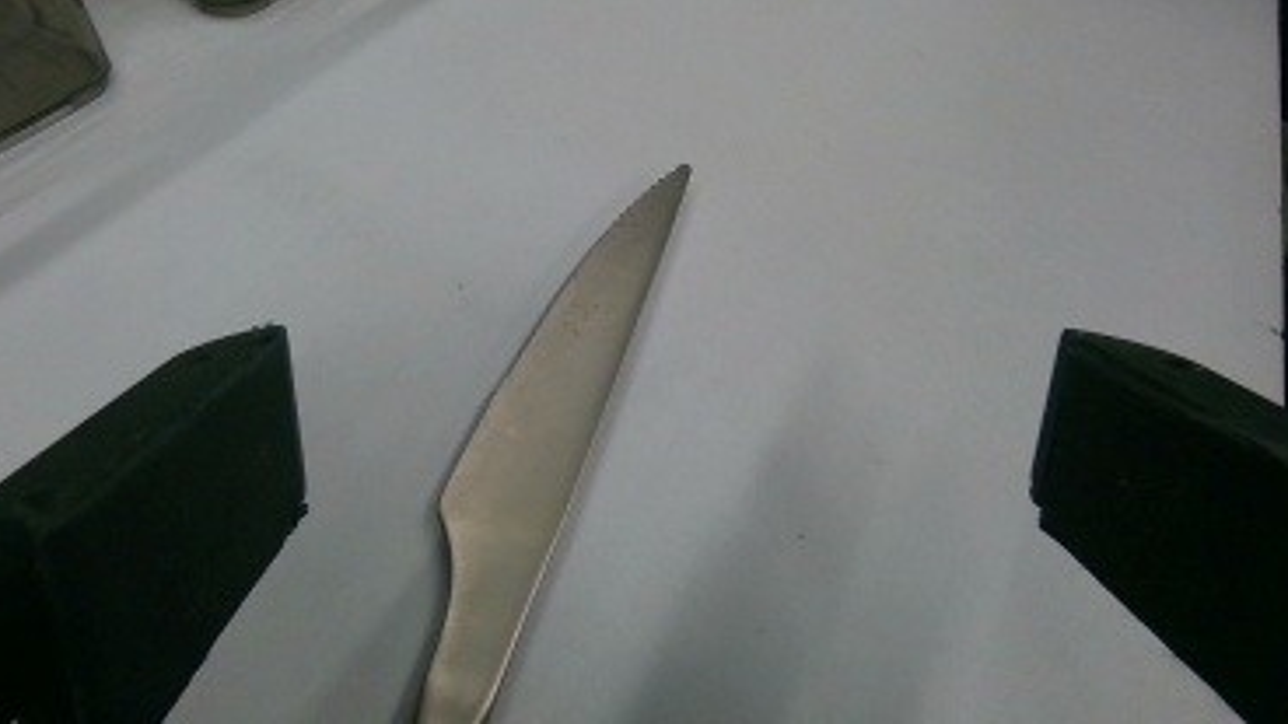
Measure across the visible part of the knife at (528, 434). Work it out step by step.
Real size ≈ 2.1 cm
Edges: (476, 416), (585, 455)
Size in pixels = √((585 − 476)² + (455 − 416)²) = 116 px
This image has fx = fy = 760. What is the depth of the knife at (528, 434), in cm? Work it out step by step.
Depth = focal length × real size / size in pixels = 760 × 2.1 / 116 = 13.8 cm
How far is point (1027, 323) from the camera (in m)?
0.170
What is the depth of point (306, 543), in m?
0.120
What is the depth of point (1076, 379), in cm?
7.5
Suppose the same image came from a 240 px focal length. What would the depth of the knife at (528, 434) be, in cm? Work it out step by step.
Depth = focal length × real size / size in pixels = 240 × 2.1 / 116 = 4.3 cm
